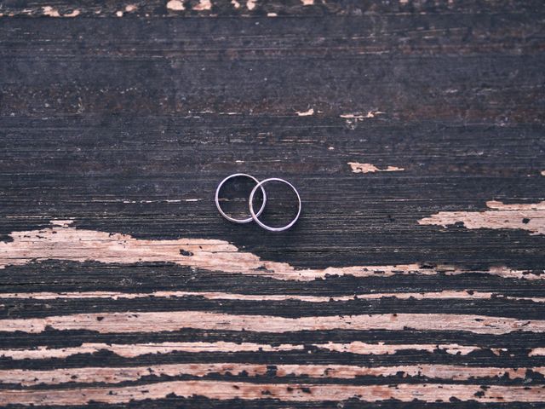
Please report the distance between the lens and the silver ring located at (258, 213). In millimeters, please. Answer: 377 mm
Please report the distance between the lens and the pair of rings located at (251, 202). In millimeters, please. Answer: 377 mm
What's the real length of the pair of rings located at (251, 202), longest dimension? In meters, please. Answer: 0.034 m
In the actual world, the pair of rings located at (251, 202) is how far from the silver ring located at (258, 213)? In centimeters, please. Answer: 0.5 cm
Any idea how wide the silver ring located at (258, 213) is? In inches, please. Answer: 0.8 in
